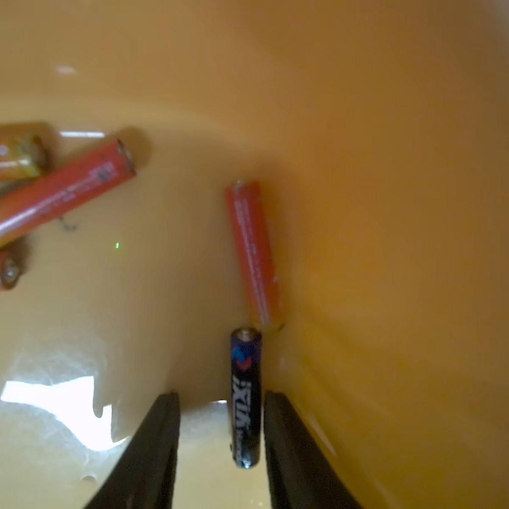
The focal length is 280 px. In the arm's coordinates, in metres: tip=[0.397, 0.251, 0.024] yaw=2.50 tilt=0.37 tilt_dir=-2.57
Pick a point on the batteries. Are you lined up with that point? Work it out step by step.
Batteries: at (51, 196)
Going straight down, the gripper lands at: (220, 401)
Offset right in the image ≈ -0.046 m
Offset up in the image ≈ 0.065 m
Image right, in the arm's axes = (cos(yaw), sin(yaw)) = (cos(2.50), sin(2.50)) = (-0.801, 0.598)
Image up, in the arm's axes = (-sin(yaw), cos(yaw)) = (-0.598, -0.801)
Move = offset right × image right + offset up × image up = -0.046 × (-0.801, 0.598) + 0.065 × (-0.598, -0.801) = (-0.002, -0.080) m
Target = tip + move = (0.397, 0.251) + (-0.002, -0.080) = (0.395, 0.171) m
Length of the move = √((-0.002)² + (-0.080)²) = 0.080 m
Lined up (within 0.02 m)? 0.080 ≥ 0.02, so no
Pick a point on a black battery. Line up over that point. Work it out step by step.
Black battery: at (246, 397)
Going straight down, the gripper lands at: (220, 401)
Offset right in the image ≈ 0.007 m
Offset up in the image ≈ 0.008 m
Image right, in the arm's axes = (cos(yaw), sin(yaw)) = (cos(2.50), sin(2.50)) = (-0.801, 0.598)
Image up, in the arm's axes = (-sin(yaw), cos(yaw)) = (-0.598, -0.801)
Move = offset right × image right + offset up × image up = 0.007 × (-0.801, 0.598) + 0.008 × (-0.598, -0.801) = (-0.010, -0.002) m
Target = tip + move = (0.397, 0.251) + (-0.010, -0.002) = (0.387, 0.249) m
Length of the move = √((-0.010)² + (-0.002)²) = 0.010 m
Already lined up (within 0.02 m)? 0.010 < 0.02, so yes
